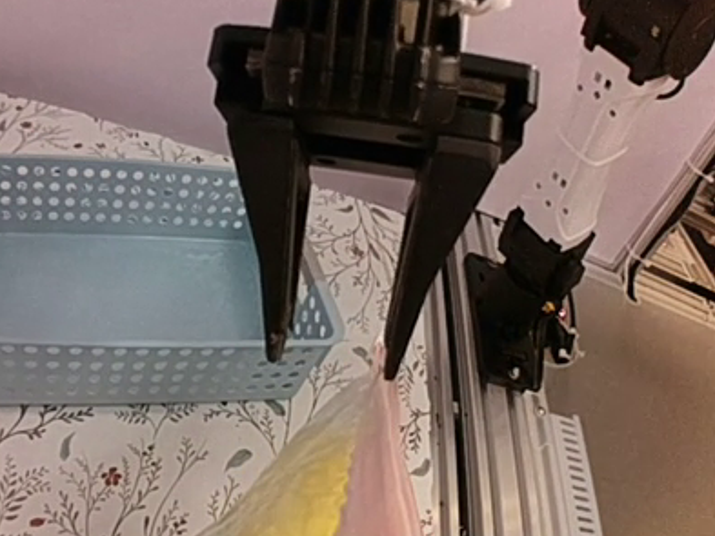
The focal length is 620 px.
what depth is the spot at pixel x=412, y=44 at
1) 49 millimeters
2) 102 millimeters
2
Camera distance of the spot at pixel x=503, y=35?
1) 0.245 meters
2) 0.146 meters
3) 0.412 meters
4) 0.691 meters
4
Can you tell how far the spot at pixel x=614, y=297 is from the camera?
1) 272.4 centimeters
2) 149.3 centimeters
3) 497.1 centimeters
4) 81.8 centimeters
4
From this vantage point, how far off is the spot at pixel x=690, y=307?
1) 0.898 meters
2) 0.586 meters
1
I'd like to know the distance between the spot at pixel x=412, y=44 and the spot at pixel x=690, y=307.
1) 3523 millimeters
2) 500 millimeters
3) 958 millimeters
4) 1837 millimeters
3
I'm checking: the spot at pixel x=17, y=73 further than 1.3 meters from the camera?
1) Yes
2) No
2
